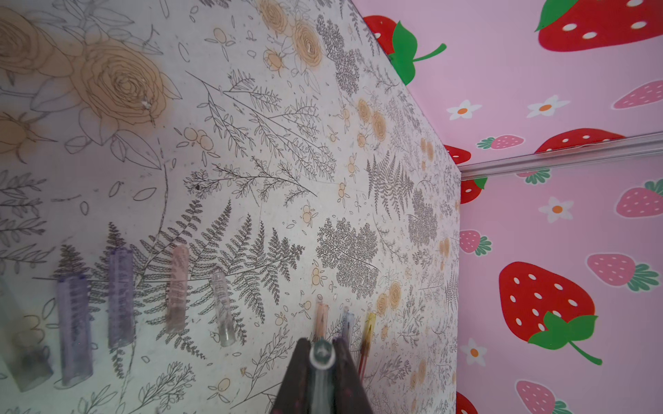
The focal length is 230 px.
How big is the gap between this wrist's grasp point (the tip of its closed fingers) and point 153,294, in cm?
10.9

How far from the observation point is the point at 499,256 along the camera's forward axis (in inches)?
24.15

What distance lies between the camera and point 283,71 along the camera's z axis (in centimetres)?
21.5

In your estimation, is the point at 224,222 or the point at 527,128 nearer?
the point at 224,222

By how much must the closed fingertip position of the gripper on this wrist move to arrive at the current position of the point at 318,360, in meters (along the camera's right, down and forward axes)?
(-0.002, -0.004, -0.017)

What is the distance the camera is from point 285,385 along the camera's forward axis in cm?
6.8

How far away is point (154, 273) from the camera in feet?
0.45

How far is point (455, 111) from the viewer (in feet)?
1.63

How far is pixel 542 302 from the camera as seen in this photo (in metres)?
0.54

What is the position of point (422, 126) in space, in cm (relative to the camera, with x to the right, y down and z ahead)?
(20.1, -16.7, 46.7)

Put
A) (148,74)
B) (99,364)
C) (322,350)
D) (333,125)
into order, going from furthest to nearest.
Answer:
1. (333,125)
2. (148,74)
3. (99,364)
4. (322,350)

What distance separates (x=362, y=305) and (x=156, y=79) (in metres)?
0.28

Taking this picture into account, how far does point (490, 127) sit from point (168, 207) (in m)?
0.64

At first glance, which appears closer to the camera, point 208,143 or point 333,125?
point 208,143

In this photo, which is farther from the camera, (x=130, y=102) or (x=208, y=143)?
(x=208, y=143)

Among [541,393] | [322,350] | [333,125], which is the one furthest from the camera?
[541,393]

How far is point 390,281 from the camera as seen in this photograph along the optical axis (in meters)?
0.35

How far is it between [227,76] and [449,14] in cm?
33.6

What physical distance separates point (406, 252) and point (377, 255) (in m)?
0.10

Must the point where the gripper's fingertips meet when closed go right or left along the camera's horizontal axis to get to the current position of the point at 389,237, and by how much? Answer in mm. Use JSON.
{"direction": "right", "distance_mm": 99}

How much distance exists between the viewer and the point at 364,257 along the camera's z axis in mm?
298

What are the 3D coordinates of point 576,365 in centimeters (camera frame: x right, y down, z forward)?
(53.5, 29.7, 48.6)

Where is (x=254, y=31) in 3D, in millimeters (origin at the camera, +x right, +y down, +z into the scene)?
(-57, -144, 194)

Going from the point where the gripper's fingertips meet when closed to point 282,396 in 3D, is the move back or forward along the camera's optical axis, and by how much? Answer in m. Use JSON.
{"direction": "back", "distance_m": 0.031}

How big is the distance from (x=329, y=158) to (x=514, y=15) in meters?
0.33

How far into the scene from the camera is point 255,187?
0.19 m

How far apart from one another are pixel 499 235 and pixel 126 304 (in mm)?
767
